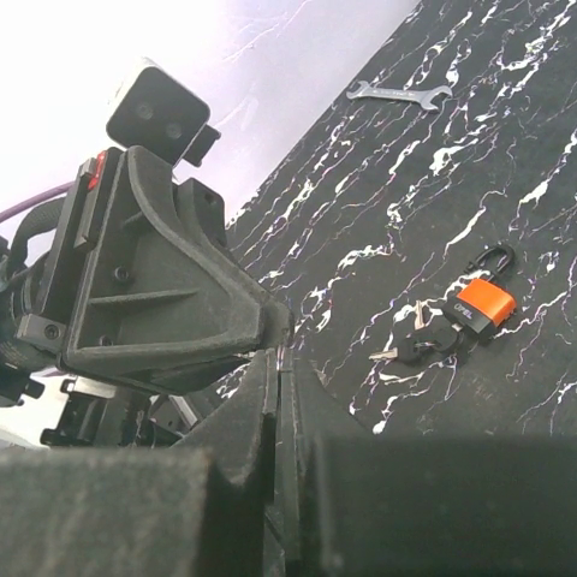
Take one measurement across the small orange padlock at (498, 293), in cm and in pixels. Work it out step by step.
Real span ≈ 3.9 cm
Edge pixels: (473, 280), (516, 303)
Span in the image = √((516 − 473)² + (303 − 280)²) = 49 px
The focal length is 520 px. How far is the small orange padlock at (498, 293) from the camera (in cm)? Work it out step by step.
Distance from the camera = focal length × real span ÷ span in the image = 520 × 3.9 ÷ 49 = 41.4 cm
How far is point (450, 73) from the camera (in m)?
0.640
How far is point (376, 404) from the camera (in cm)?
44.9
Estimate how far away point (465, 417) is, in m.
0.397
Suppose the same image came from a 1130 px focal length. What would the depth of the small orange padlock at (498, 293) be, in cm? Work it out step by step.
Distance from the camera = focal length × real span ÷ span in the image = 1130 × 3.9 ÷ 49 = 89.9 cm
